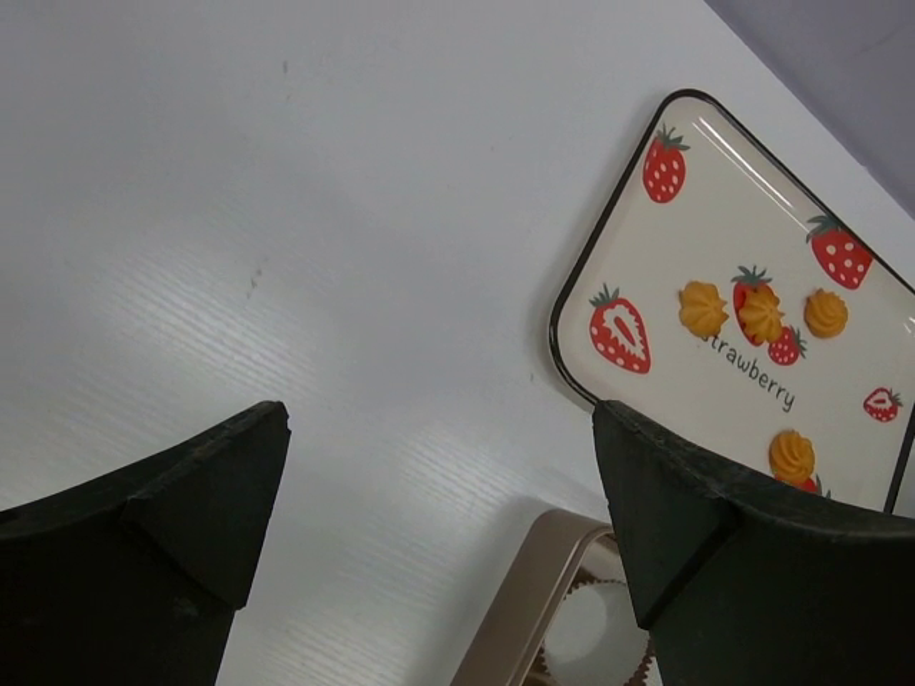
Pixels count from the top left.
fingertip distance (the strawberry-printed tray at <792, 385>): 41 cm.
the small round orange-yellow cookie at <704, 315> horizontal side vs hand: Right.
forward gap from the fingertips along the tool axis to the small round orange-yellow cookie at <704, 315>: 20 cm.
